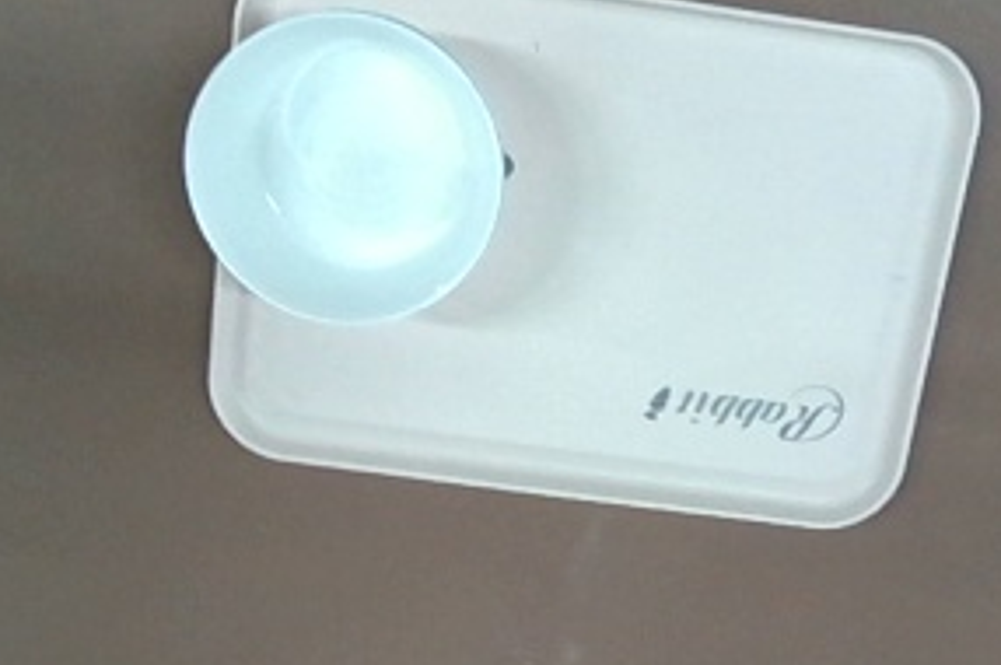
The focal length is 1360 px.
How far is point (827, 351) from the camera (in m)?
0.594
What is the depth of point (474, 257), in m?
0.523
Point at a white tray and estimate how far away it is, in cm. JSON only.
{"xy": [691, 323], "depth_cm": 58.9}
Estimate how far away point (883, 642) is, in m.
0.637
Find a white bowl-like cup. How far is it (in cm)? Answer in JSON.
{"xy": [341, 148], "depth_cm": 54.8}
